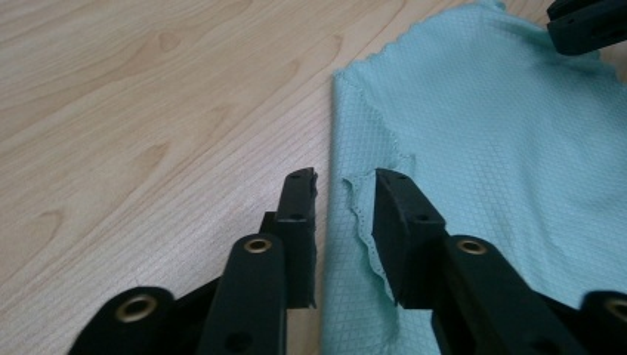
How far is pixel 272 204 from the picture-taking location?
0.468 ft

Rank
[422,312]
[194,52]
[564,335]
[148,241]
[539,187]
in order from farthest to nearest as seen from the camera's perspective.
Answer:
[194,52], [539,187], [148,241], [422,312], [564,335]

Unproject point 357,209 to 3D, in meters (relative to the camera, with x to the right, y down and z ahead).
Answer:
(0.017, 0.013, 0.129)

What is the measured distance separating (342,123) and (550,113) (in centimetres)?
11.8

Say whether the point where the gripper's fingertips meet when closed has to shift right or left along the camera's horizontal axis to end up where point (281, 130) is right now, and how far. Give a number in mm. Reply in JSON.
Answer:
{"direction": "left", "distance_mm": 25}

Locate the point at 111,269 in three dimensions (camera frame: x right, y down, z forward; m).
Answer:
(-0.080, 0.036, 0.126)

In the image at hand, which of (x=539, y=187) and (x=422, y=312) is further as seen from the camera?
(x=539, y=187)

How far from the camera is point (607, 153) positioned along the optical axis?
16.4 cm

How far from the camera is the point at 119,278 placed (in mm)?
125

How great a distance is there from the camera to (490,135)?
16.5 cm

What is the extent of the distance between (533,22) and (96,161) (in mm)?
268

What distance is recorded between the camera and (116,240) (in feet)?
0.431

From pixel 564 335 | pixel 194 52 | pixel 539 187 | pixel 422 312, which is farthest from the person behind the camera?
pixel 194 52

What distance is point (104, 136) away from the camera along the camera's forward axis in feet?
0.498

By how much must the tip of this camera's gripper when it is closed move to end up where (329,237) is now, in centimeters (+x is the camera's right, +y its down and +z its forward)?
(-0.4, 1.6, 1.1)

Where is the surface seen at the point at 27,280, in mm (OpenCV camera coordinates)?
(-110, 39, 123)

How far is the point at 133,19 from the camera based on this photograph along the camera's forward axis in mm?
187

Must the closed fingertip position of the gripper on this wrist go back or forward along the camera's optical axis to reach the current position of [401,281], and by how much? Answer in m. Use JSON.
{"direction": "back", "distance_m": 0.039}

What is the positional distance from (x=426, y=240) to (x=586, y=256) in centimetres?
11.7

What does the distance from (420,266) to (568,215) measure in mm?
121

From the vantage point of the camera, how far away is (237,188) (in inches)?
5.70

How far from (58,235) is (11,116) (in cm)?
7.1

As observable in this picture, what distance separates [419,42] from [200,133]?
0.455 ft

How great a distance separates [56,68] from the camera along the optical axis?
16.8 centimetres

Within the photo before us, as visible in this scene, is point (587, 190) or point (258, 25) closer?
point (587, 190)

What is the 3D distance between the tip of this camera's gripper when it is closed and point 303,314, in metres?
0.047

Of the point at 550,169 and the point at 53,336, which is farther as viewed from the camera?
the point at 550,169
